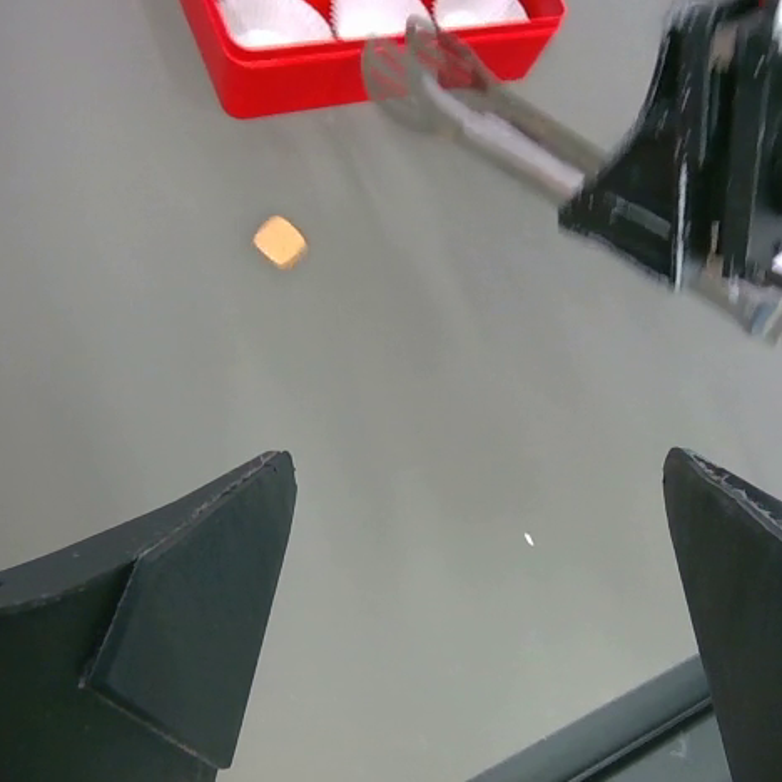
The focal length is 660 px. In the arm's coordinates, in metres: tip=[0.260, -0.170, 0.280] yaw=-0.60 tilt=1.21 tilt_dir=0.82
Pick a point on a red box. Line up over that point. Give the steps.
Red box: pixel (314, 76)
Going straight down, the gripper lands at: (313, 541)
Gap right in the image ~ -0.029 m
Gap up in the image ~ 0.282 m
Image right, in the arm's axes = (cos(yaw), sin(yaw)) = (cos(-0.60), sin(-0.60)) = (0.825, -0.565)
Image up, in the arm's axes = (-sin(yaw), cos(yaw)) = (0.565, 0.825)
Move = gap right * image right + gap up * image up = -0.029 * (0.825, -0.565) + 0.282 * (0.565, 0.825) = (0.135, 0.249) m
Goal = tip + move = (0.260, -0.170) + (0.135, 0.249) = (0.395, 0.079) m
Distance to move = sqrt(0.135**2 + 0.249**2) = 0.283 m
Lined up already (within 0.02 m)? 0.283 >= 0.02, so no
